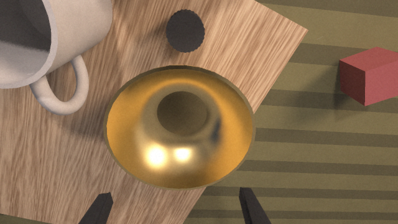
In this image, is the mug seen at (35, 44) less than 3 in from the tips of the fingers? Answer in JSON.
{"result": false}
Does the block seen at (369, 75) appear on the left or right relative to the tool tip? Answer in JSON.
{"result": "right"}
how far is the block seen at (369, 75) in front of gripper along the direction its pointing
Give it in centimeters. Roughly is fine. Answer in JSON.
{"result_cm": 9}
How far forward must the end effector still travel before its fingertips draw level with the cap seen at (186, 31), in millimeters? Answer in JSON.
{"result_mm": 93}
